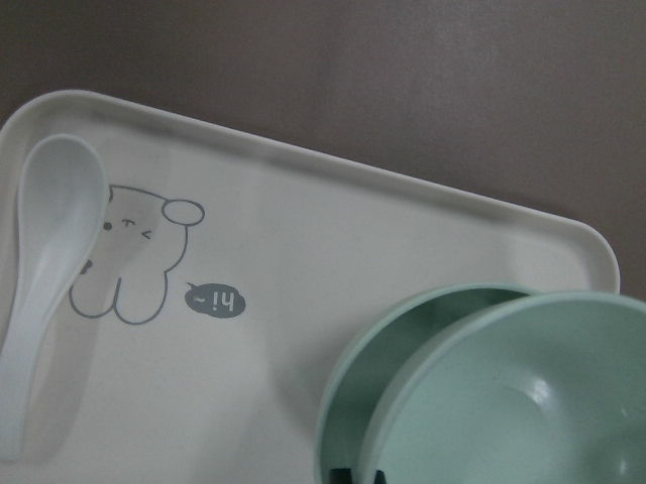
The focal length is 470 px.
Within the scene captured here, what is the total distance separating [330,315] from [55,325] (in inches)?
5.00

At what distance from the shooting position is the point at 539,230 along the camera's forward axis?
248mm

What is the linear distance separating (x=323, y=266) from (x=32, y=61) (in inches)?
6.34

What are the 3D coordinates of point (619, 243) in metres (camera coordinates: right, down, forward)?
(0.166, -0.001, 0.262)

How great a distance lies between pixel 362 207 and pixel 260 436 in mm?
124

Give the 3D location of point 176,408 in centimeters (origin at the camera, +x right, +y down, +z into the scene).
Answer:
(-7.0, 7.8, 22.3)

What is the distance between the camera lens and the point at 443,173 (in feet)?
0.796

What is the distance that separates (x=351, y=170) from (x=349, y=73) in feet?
0.160

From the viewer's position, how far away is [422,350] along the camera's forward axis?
0.179 meters

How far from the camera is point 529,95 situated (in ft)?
0.815

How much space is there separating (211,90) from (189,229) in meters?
0.066

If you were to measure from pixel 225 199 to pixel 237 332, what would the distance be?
2.53 inches

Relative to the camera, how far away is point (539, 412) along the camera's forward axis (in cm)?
19.6

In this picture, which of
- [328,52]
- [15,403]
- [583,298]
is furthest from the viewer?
[328,52]

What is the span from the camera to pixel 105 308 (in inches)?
8.50

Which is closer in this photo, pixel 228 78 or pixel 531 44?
pixel 228 78

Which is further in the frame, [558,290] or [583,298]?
[558,290]

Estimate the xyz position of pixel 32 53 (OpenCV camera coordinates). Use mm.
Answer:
(-129, -85, 207)

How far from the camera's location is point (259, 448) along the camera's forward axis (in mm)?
231

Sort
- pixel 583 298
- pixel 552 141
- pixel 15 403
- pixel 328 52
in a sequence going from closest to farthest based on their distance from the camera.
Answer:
1. pixel 583 298
2. pixel 15 403
3. pixel 328 52
4. pixel 552 141

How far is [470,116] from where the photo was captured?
0.244m

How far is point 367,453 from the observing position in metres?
0.160

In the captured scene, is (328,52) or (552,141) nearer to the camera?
(328,52)
